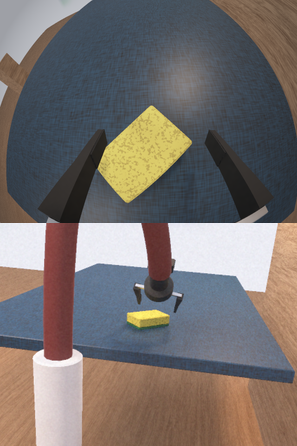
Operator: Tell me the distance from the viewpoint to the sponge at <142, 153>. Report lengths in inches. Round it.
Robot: 5
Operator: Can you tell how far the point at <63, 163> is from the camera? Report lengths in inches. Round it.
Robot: 6
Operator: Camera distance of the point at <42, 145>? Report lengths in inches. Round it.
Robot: 6
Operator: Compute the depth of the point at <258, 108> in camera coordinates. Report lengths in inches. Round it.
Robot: 6
